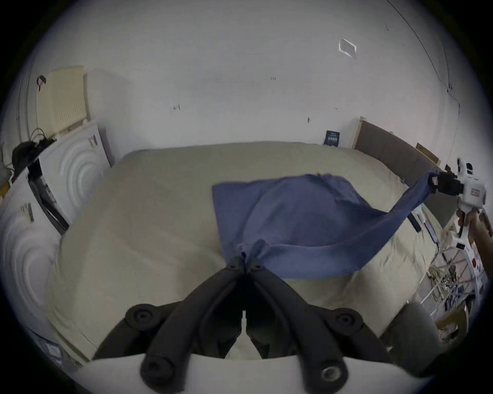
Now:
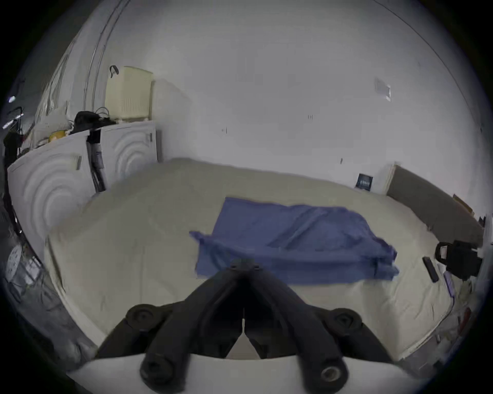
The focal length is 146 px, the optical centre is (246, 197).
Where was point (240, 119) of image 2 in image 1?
[194, 91]
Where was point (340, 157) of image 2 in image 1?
[307, 116]
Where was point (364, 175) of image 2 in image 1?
[331, 132]
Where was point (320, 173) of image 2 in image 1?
[288, 135]
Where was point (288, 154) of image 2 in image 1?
[253, 121]
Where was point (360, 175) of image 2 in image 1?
[328, 131]
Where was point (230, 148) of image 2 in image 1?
[187, 126]
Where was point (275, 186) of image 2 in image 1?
[251, 160]
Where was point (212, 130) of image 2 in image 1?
[163, 111]
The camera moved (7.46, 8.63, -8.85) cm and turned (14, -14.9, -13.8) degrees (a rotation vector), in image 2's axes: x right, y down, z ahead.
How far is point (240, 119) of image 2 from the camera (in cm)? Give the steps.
Match in image 1: (194, 91)
Lens distortion: too large to triangulate
Depth ≈ 100.3 cm
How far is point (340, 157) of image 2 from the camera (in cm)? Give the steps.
Match in image 1: (307, 116)
Lens distortion: too large to triangulate
Depth ≈ 100.2 cm
